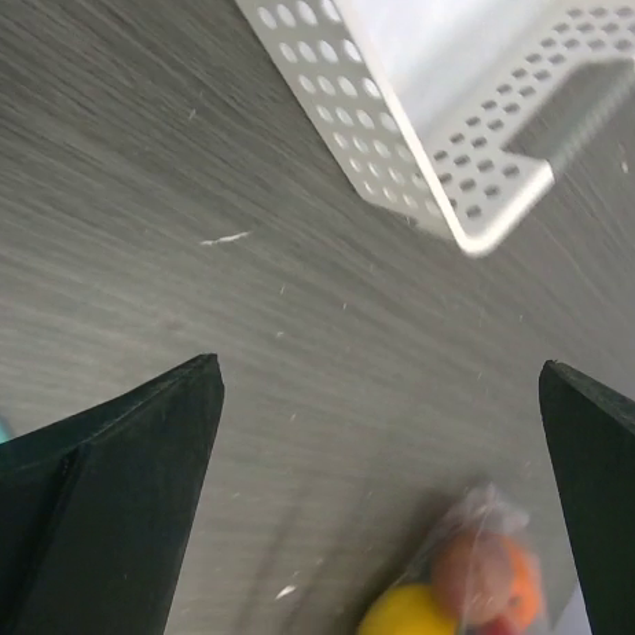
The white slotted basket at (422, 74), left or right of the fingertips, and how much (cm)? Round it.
Around 2 cm right.
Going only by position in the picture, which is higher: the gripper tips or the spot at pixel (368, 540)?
The gripper tips are higher in the picture.
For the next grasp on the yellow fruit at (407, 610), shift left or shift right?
Pretty sure it's right.
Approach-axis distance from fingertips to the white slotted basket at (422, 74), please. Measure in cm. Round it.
The white slotted basket at (422, 74) is 20 cm ahead.
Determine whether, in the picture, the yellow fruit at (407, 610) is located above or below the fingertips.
In the picture, the yellow fruit at (407, 610) is below the fingertips.
